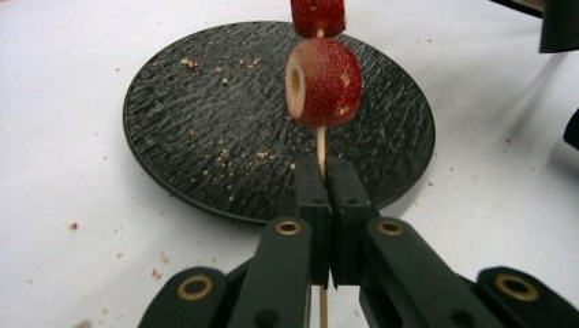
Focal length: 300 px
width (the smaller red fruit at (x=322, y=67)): 2.3 cm.
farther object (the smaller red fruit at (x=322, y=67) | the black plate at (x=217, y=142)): The black plate.
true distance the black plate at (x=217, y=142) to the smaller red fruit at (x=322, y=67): 12.2 cm.
